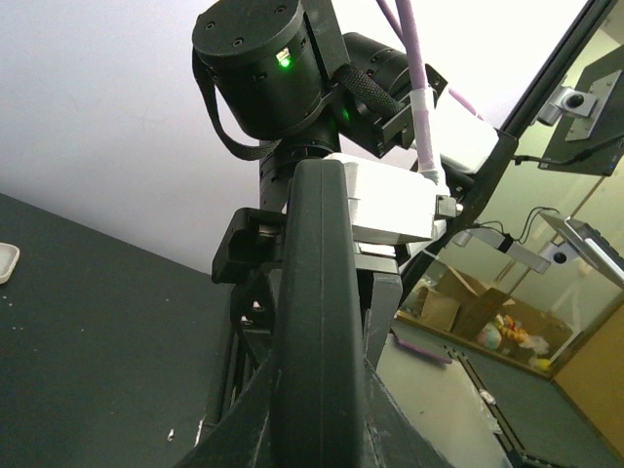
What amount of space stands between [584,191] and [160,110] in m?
2.84

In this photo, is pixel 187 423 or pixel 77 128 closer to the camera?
pixel 187 423

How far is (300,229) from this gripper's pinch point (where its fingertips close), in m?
0.04

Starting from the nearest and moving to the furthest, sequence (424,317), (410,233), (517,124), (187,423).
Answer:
1. (410,233)
2. (187,423)
3. (517,124)
4. (424,317)

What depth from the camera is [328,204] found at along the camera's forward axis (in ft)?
0.27

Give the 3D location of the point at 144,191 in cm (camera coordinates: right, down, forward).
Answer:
(-31.0, -8.4, 70.1)

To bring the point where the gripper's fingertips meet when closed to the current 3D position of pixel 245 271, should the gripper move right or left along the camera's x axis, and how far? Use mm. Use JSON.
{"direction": "left", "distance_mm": 39}

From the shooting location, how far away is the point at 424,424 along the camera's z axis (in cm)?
63.7

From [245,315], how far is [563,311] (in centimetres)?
366.6

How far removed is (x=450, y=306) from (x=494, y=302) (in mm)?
371

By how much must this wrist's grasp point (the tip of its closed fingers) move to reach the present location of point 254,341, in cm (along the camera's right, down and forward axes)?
(-3.2, 2.3, 10.9)

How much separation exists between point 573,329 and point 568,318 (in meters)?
0.14

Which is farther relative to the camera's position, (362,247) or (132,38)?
(132,38)

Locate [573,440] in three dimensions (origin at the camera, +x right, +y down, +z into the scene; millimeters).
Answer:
(1771, 1382, 2571)

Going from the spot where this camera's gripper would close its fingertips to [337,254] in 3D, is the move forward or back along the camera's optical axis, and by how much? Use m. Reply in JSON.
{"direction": "back", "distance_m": 0.024}

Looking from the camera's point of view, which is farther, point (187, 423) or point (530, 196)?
point (530, 196)

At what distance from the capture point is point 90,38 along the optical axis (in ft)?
1.95

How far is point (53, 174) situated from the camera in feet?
2.20

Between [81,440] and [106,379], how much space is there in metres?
0.08

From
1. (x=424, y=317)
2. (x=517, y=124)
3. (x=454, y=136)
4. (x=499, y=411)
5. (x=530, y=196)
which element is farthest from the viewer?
(x=424, y=317)

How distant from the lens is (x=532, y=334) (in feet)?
10.51

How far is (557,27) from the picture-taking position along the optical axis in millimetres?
651

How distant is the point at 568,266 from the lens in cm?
297.2

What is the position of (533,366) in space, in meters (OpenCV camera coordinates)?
(1.948, 1.141, 3.345)

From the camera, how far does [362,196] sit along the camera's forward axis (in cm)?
13.7

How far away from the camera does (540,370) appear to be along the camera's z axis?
11.062 feet

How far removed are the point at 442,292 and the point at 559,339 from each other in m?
1.27
